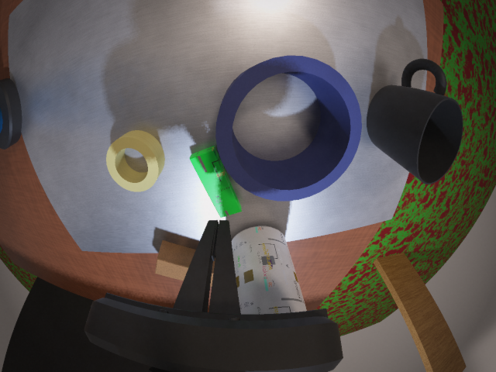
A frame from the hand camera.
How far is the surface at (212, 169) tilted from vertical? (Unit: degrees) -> 90°
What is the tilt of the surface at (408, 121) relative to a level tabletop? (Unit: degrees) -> 90°
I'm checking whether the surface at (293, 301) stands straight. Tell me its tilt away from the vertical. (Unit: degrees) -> 0°
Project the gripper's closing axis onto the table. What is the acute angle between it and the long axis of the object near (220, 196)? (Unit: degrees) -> 73°
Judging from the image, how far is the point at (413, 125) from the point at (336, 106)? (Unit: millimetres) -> 60 millimetres
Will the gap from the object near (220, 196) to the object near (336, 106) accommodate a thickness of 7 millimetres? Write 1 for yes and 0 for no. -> 1
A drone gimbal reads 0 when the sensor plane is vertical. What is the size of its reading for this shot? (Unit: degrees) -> 58°
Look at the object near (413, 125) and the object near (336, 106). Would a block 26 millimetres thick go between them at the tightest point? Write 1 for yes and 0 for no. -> 1
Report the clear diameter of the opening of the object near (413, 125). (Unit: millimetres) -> 72 millimetres
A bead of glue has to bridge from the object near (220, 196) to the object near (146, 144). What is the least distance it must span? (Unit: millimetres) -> 24 millimetres
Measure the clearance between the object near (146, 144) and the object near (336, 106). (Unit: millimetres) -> 53 millimetres
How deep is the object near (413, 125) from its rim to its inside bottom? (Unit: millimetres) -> 65 millimetres
